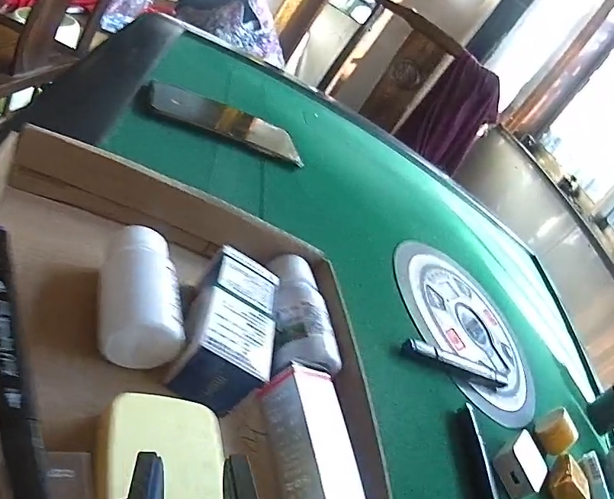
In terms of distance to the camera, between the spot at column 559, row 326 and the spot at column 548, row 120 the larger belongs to the spot at column 548, row 120.
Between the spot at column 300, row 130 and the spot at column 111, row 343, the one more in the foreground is the spot at column 111, row 343.
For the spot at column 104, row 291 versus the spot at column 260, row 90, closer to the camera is the spot at column 104, row 291.
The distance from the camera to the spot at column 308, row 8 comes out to 2.025 metres.
